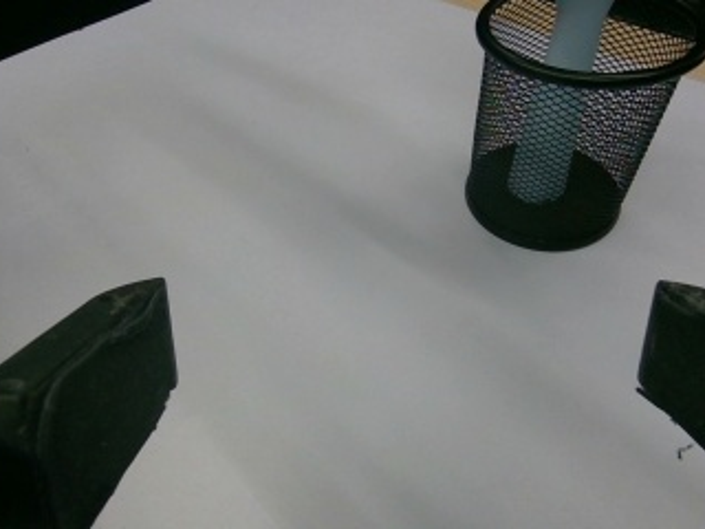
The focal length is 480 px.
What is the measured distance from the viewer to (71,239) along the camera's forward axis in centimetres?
27.8

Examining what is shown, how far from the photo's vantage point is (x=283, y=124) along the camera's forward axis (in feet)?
1.09

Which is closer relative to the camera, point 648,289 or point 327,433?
point 327,433

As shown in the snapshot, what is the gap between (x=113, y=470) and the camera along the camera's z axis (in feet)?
0.23

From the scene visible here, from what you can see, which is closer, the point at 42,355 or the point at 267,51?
the point at 42,355

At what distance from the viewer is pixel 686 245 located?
0.776 feet

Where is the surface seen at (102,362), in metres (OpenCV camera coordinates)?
(-0.035, 0.014, 0.067)

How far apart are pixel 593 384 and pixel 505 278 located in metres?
0.06

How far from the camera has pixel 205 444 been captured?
0.642ft

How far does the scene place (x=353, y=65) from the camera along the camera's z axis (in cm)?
37.2

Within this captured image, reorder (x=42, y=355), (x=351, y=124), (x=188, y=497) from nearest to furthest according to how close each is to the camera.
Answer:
(x=42, y=355) < (x=188, y=497) < (x=351, y=124)

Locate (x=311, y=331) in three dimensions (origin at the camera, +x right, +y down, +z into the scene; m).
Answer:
(-0.019, 0.031, 0.225)

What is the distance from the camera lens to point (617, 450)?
0.589 feet

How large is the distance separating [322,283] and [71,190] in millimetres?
183

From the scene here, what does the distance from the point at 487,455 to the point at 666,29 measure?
0.627 ft

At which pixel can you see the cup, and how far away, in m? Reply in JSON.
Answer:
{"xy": [587, 142], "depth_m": 0.193}

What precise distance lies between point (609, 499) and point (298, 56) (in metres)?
0.36

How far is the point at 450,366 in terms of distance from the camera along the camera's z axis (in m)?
0.21
